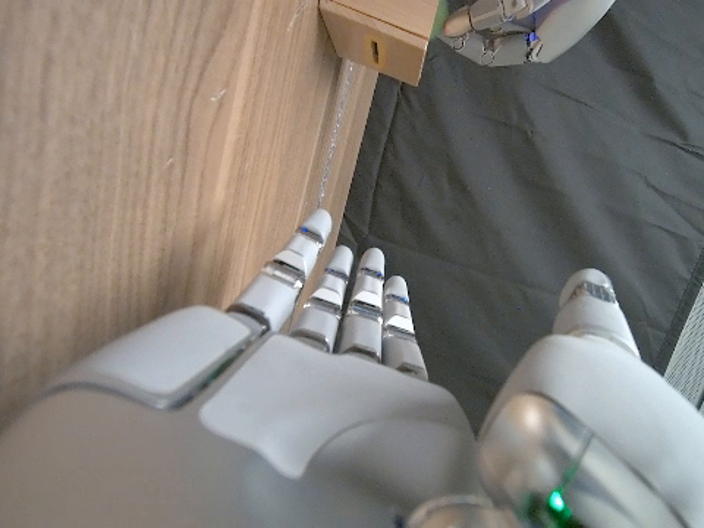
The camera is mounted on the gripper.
Q: hey which is further back, the surface at [213, 242] or the wooden box at [371, 35]
A. the wooden box at [371, 35] B. the surface at [213, 242]
A: A.
Q: hey which is further back, the surface at [123, 59] or the surface at [577, 118]
A. the surface at [577, 118] B. the surface at [123, 59]
A: A.
Q: hey which is further back, the surface at [204, 251] or the surface at [629, 128]
A. the surface at [204, 251] B. the surface at [629, 128]
A: B.
Q: hey which is further back, the surface at [546, 93] or the surface at [79, 302]
A. the surface at [79, 302] B. the surface at [546, 93]
A: B.
Q: Work out how far the surface at [204, 251] is from the wooden box at [371, 35].
A. 21.4 cm B. 46.6 cm
A: A.
